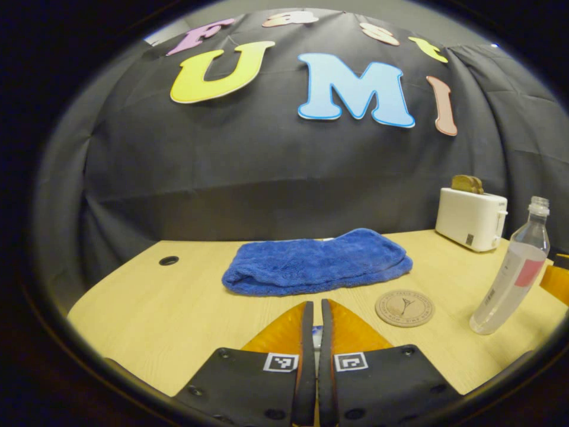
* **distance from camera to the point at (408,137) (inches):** 19.1
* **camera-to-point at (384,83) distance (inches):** 17.4
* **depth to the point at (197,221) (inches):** 22.5
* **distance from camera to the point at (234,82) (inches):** 18.1
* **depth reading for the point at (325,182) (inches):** 21.2
